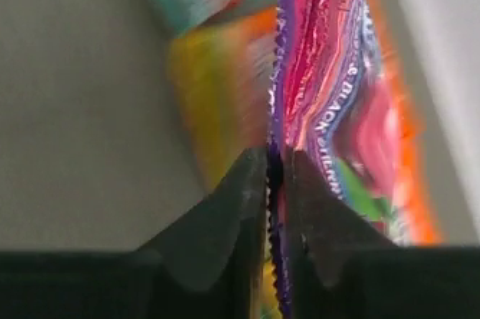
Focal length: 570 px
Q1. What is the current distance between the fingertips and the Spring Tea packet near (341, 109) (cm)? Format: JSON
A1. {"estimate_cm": 3.0}

